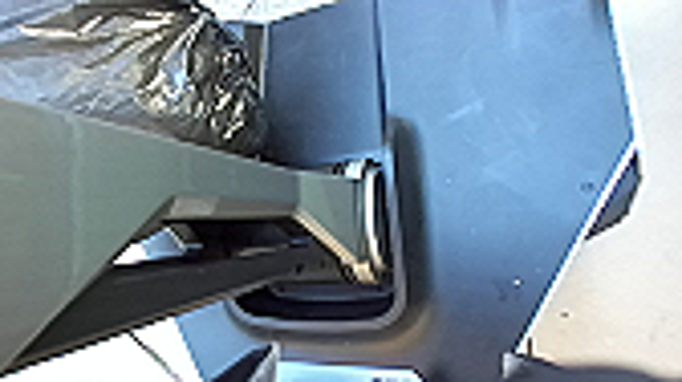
- Tell me how far into the scene the point at (152, 274) sits, measured from the camera.
A. 65.6 cm
B. 8.3 cm
C. 33.0 cm
D. 16.6 cm
- D. 16.6 cm
- Let me know the depth of the point at (537, 180).
A. 17.9 cm
B. 8.9 cm
C. 71.9 cm
D. 35.8 cm
- D. 35.8 cm
- Which one is farther, camera-wise: the point at (176, 193) or the point at (610, 136)?
A. the point at (610, 136)
B. the point at (176, 193)
- A. the point at (610, 136)
- Based on this photo, what's the distance between the point at (79, 197) and the point at (537, 180)?
A. 36.6 cm
B. 19.7 cm
- A. 36.6 cm
